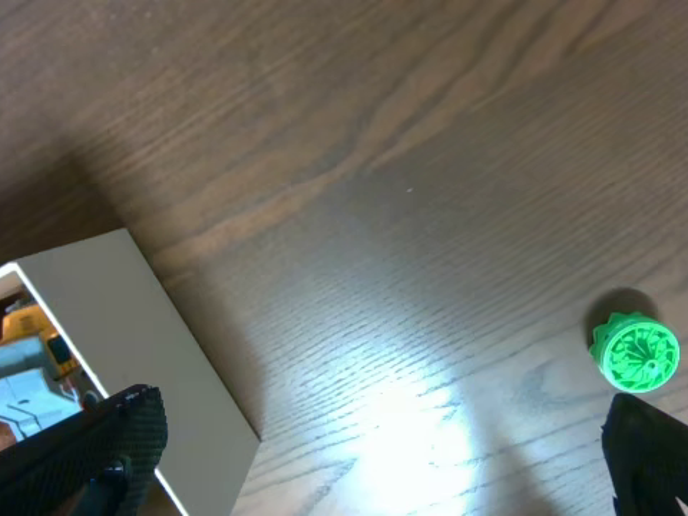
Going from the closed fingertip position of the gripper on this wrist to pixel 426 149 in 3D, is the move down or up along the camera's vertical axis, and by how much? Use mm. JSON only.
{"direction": "up", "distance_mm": 106}

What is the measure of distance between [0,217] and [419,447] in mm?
342

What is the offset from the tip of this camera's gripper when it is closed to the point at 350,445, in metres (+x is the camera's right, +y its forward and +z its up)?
(-0.001, 0.258, -0.107)

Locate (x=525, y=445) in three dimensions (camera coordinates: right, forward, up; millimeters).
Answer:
(138, 342, -142)

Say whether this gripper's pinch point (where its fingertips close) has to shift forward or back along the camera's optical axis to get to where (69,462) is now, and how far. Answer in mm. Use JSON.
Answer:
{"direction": "back", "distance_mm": 21}

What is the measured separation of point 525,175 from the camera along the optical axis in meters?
0.301

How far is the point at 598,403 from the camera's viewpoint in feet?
1.083

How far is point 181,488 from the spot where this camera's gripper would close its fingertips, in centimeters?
21.0

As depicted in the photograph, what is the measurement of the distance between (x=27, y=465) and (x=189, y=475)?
224mm

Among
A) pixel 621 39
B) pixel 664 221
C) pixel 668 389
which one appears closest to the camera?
pixel 621 39

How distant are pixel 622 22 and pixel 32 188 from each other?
40.4cm

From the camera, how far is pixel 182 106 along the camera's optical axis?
0.311m

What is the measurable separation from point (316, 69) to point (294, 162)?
61mm

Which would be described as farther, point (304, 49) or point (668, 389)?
point (668, 389)

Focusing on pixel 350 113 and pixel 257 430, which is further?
pixel 257 430

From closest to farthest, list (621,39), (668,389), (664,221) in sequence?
1. (621,39)
2. (664,221)
3. (668,389)

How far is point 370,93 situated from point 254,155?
0.087 m

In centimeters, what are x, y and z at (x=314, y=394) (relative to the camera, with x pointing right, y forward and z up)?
(-2.1, 34.7, -10.1)

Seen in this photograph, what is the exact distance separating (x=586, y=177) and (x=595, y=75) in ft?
0.212

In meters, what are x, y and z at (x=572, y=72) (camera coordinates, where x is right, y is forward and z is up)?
(0.146, 0.285, 0.119)

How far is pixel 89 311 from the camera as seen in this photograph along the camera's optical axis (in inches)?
10.34

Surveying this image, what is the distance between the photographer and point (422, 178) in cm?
30.7

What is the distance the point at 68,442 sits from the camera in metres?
0.076

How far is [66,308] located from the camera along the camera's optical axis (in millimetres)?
248

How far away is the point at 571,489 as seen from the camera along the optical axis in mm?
347

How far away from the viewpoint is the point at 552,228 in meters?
0.306
